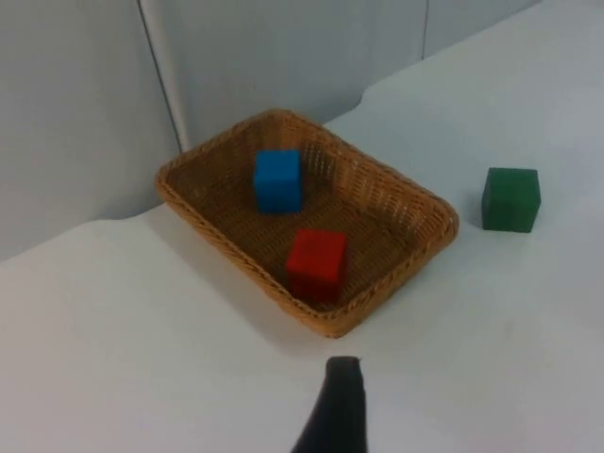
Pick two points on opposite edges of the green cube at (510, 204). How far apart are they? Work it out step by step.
Real size: about 6.5 cm
Endpoints: (509, 230), (513, 169)
Size in the image = sqrt((513 - 509)^2 + (230 - 169)^2) = 61 px
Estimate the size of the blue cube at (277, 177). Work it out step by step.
Real size: about 6.8 cm
Endpoints: (277, 151), (277, 212)
Size in the image = 212 - 151 = 61 px
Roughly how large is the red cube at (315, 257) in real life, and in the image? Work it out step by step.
Real size: about 6.8 cm
Endpoints: (311, 300), (319, 230)
Size in the image = sqrt((319 - 311)^2 + (300 - 230)^2) = 70 px
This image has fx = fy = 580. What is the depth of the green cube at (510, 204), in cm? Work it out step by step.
Depth = focal length * real size / size in the image = 580 * 6.5 / 61 = 61.8 cm
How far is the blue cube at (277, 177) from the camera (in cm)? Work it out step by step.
Depth = focal length * real size / size in the image = 580 * 6.8 / 61 = 64.7 cm
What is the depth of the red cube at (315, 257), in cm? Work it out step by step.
Depth = focal length * real size / size in the image = 580 * 6.8 / 70 = 56.3 cm
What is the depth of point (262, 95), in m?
0.73
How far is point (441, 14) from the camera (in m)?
0.84
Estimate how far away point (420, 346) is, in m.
0.54
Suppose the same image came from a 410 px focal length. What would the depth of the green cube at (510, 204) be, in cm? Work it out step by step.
Depth = focal length * real size / size in the image = 410 * 6.5 / 61 = 43.7 cm
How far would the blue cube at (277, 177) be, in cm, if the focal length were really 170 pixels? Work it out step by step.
Depth = focal length * real size / size in the image = 170 * 6.8 / 61 = 19.0 cm
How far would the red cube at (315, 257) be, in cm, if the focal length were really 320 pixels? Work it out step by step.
Depth = focal length * real size / size in the image = 320 * 6.8 / 70 = 31.1 cm
